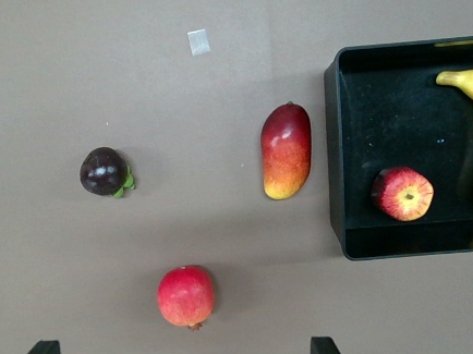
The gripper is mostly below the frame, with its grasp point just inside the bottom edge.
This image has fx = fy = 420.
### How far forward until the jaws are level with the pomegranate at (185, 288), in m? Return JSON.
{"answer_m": 0.369}

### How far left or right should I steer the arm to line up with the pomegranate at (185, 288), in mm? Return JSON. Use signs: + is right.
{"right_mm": -27}

